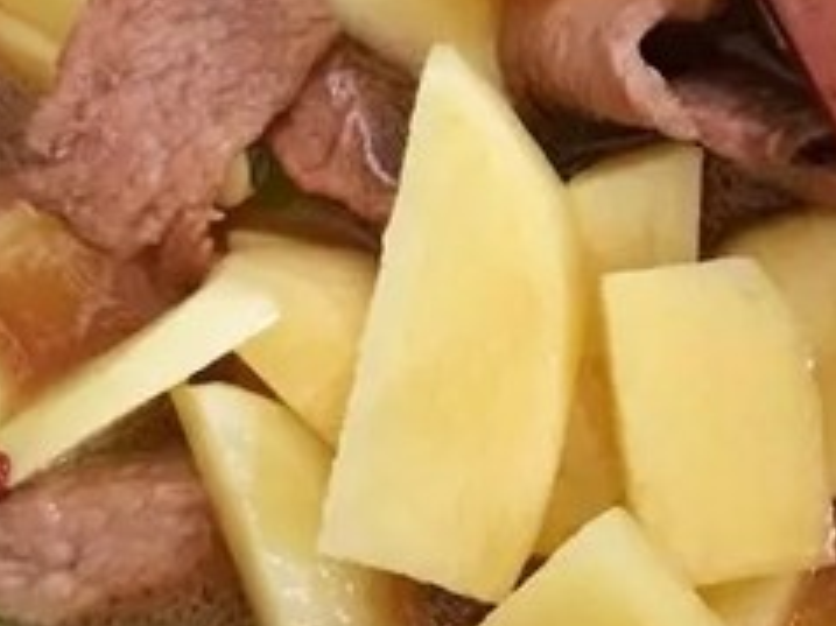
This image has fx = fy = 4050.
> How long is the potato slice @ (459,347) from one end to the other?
Judging from the image, the potato slice @ (459,347) is about 5.2 centimetres long.
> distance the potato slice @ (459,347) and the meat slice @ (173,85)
As the crow flies, the potato slice @ (459,347) to the meat slice @ (173,85) is 4.4 centimetres.
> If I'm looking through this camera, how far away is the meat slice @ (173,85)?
Looking through the camera, the meat slice @ (173,85) is about 43.3 centimetres away.
